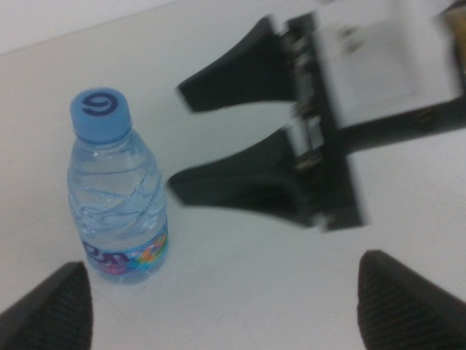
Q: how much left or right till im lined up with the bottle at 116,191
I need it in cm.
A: Left 6.4 centimeters.
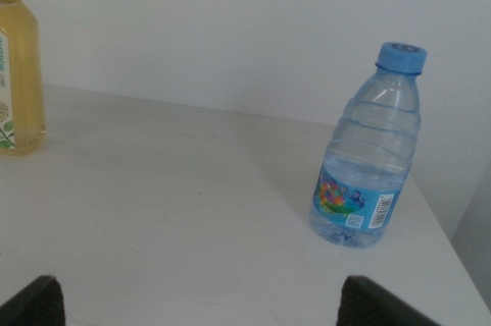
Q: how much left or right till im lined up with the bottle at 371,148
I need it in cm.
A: Right 13.9 centimeters.
